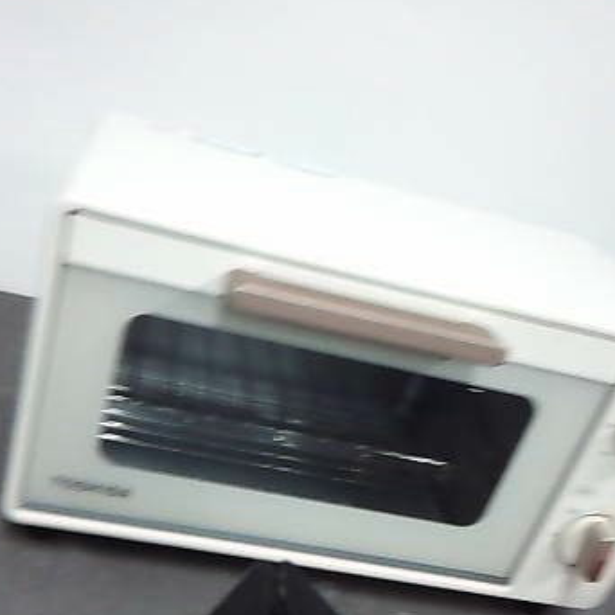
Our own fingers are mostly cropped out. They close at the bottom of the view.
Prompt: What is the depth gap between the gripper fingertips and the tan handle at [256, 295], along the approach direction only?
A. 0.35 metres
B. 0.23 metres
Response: B.

